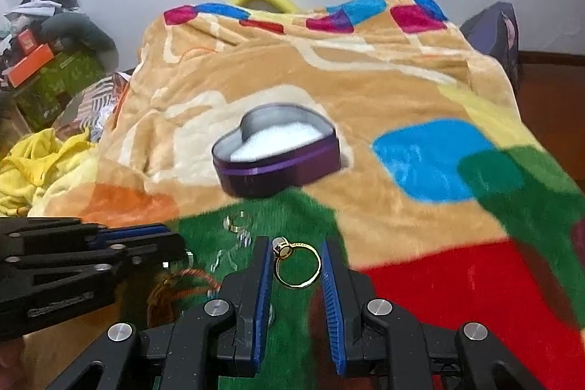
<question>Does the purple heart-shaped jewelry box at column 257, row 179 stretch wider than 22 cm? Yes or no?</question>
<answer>No.</answer>
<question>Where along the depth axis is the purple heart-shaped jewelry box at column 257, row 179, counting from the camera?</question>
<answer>23.4 cm.</answer>
